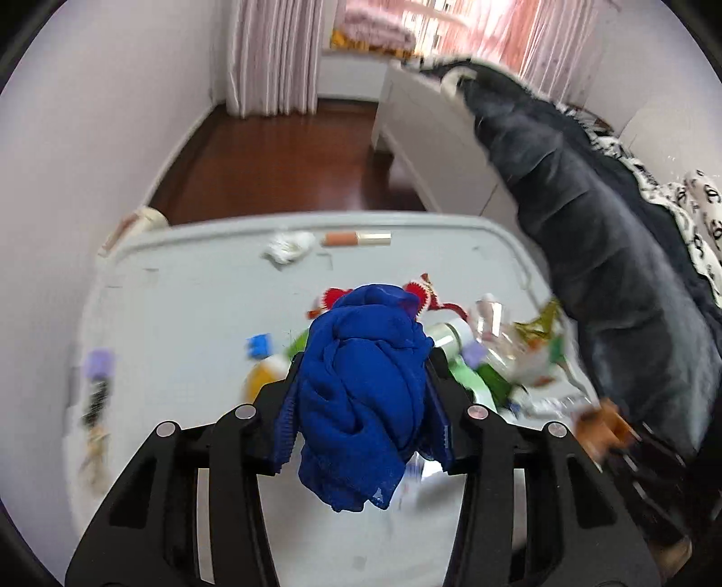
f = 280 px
(1) What depth does the camera see the surface at (436, 99) at?
Solution: 67.1 cm.
(2) From the camera's point of view, is the table near (180, 289) or the surface at (185, 153) farther away?
Solution: The surface at (185, 153).
(3) Is the distance from the camera to the surface at (382, 522) smaller than the distance from the camera to the blue cloth near (365, 388)?
Solution: No.
(4) I want to know how far the surface at (386, 359) is from the camera.
Solution: 9.4 cm.
(5) Seen from the camera, which is farther off, the surface at (323, 491) or the surface at (193, 138)?
Solution: The surface at (193, 138).
(6) Is the gap between the camera and the surface at (339, 94) smaller than 220 cm?
Solution: Yes.
